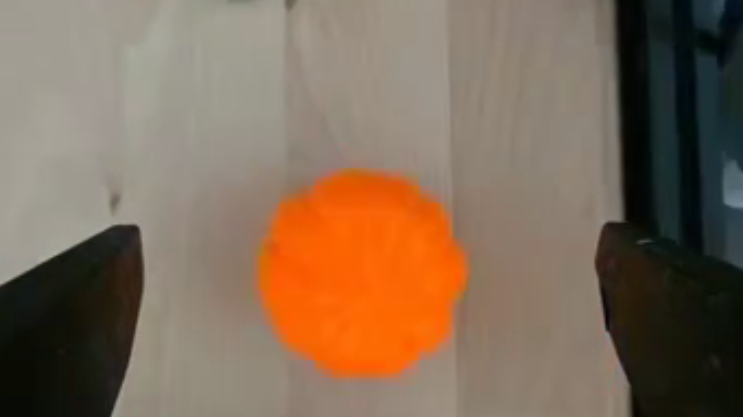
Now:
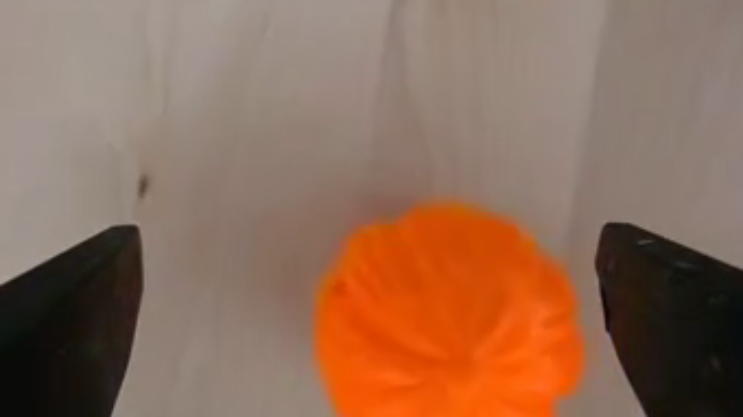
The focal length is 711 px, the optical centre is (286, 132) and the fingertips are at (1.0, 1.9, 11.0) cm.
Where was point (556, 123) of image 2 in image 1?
[425, 99]
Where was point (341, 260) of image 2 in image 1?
[273, 228]
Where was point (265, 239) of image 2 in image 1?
[217, 226]
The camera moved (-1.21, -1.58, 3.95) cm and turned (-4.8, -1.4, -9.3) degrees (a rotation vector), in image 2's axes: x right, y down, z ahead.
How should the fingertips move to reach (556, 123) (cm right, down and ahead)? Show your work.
Match in image 1: (425, 99)
Lens distortion: small
Corrected for the turn = (425, 99) rotated by (4.8, 1.4, 9.3) degrees = (452, 64)
Parallax in x = 452 − 556 = -104 px
Pixels from centre = 452 − 286 = 166 px
Depth = (focal length × move right − pixels from centre × move ahead) / parallax = (711 × (-1.21) − 166 × 3.95) / (-104) = (-860.31 − 655.7) / (-104) = -1516.01 / (-104) = 14.6 cm
Right of the camera = (x − centre x) × depth / focal length = (556 − 286) × 14.6 / 711 = 5.5 cm
Down from the camera = (y − centre y) × depth / focal length = (123 − 132) × 14.6 / 711 = -0.2 cm
Offset = (right, down, depth) − fingertips = (5.5, -0.2, 14.6) − (1.0, 1.9, 11.0) = (4.5, -2.1, 3.6) cm
Would closing now pinch that exact spot? no
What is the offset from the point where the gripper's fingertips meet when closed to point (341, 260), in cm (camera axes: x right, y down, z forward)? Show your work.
Match in image 1: (273, 228)
Lens distortion: small
Corrected for the turn = (273, 228) rotated by (4.8, 1.4, 9.3) degrees = (280, 166)
Parallax in y = 166 − 260 = -94 px
Pixels from centre = 166 − 132 = 34 px
Depth = (focal length × move down − pixels from centre × move ahead) / parallax = (711 × (-1.58) − 34 × 3.95) / (-94) = (-1123.38 − 134.3) / (-94) = -1257.68 / (-94) = 13.4 cm
Right of the camera = (x − centre x) × depth / focal length = (341 − 286) × 13.4 / 711 = 1.0 cm
Down from the camera = (y − centre y) × depth / focal length = (260 − 132) × 13.4 / 711 = 2.4 cm
Offset = (right, down, depth) − fingertips = (1.0, 2.4, 13.4) − (1.0, 1.9, 11.0) = (0.0, 0.5, 2.4) cm
Would closing now pinch that exact spot? no
